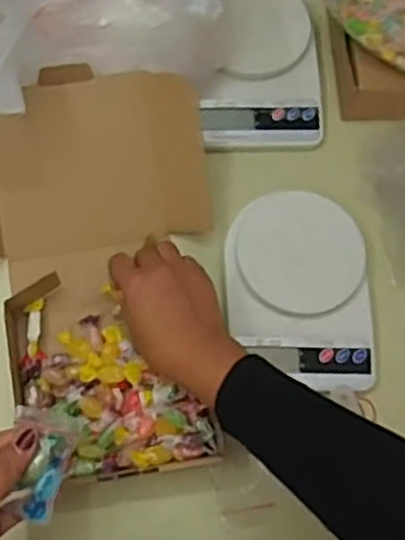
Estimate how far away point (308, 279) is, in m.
0.632
